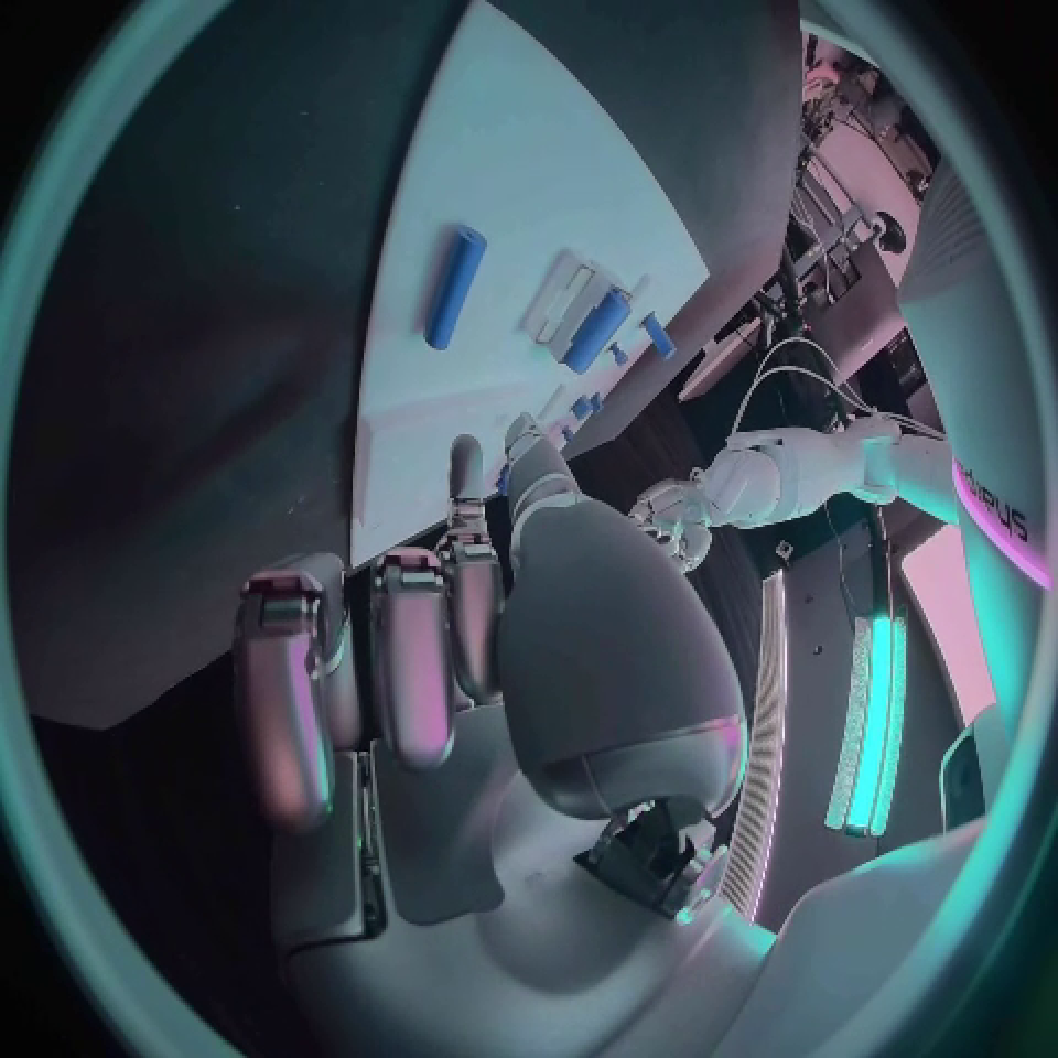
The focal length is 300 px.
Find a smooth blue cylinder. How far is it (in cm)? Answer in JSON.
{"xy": [468, 247], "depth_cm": 10.1}
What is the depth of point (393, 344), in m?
0.13
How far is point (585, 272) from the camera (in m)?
0.16
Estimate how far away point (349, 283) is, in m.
0.10
